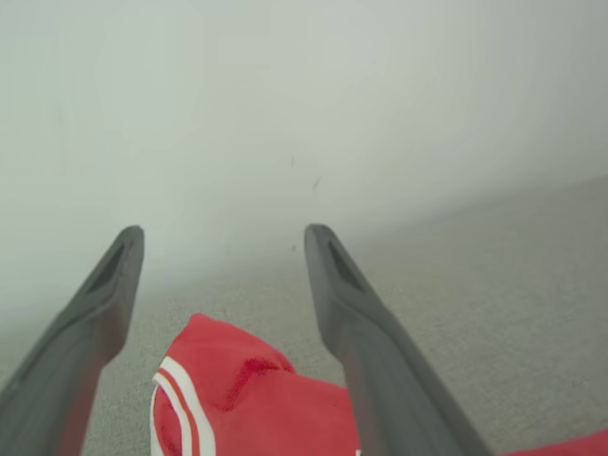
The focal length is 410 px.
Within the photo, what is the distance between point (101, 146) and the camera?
363 mm

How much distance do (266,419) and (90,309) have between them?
5.85 inches

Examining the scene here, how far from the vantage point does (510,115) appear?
583 millimetres

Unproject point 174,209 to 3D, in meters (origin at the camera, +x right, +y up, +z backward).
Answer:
(-0.141, 0.021, -0.430)

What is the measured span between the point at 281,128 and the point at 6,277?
1.112 ft

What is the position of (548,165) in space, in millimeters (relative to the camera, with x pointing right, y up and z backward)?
(353, 92, -667)

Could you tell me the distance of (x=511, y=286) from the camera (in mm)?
368

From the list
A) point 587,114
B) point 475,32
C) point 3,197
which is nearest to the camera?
point 3,197

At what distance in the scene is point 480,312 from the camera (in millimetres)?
338

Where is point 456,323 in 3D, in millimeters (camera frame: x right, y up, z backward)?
(110, -71, -324)

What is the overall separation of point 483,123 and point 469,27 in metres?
0.130

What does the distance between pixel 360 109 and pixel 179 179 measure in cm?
21.7

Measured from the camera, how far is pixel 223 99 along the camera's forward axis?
0.397 m

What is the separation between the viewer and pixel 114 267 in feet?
0.287

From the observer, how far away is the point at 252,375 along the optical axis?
0.746ft

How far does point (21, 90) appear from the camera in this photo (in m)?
0.309

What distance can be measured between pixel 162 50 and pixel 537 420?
38.9 cm

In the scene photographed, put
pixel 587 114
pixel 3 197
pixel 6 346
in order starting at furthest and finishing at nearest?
pixel 587 114, pixel 3 197, pixel 6 346

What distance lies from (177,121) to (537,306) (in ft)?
1.136

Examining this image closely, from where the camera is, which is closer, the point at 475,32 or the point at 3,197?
the point at 3,197

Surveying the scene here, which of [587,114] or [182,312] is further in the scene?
[587,114]

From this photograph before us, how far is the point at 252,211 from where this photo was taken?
18.85 inches
